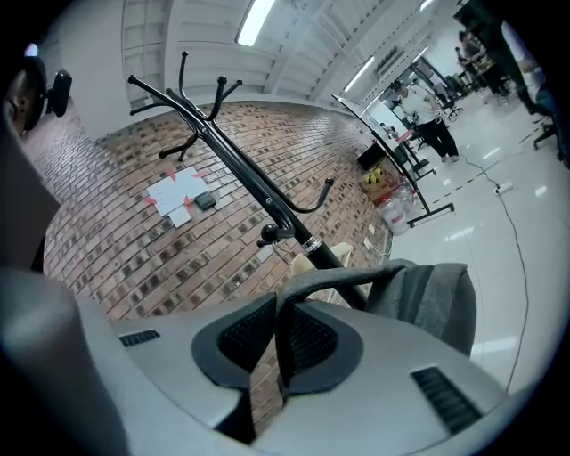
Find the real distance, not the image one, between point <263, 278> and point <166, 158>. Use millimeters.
~900 mm.

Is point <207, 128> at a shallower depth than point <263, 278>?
Yes.

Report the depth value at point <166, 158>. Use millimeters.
~607 mm.

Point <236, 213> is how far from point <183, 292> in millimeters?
~455 mm.

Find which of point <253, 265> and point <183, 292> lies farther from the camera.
Point <253, 265>.

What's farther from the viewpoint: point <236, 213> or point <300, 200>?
Point <300, 200>.

